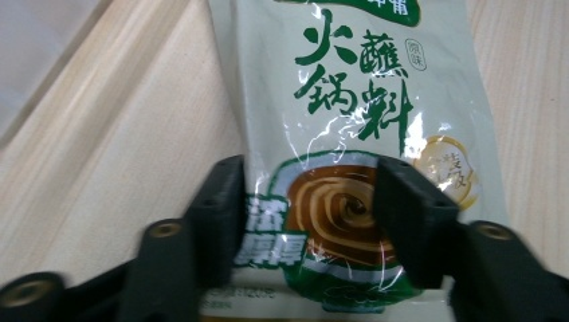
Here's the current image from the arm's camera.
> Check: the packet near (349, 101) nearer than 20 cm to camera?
Yes
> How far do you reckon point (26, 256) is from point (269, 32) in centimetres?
11.5
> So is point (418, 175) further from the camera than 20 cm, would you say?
No
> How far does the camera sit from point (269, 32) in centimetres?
9.9
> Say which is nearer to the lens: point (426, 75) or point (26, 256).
point (26, 256)
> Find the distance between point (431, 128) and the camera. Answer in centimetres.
11.0
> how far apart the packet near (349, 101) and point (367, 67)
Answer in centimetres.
1.8
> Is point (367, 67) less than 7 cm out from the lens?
No
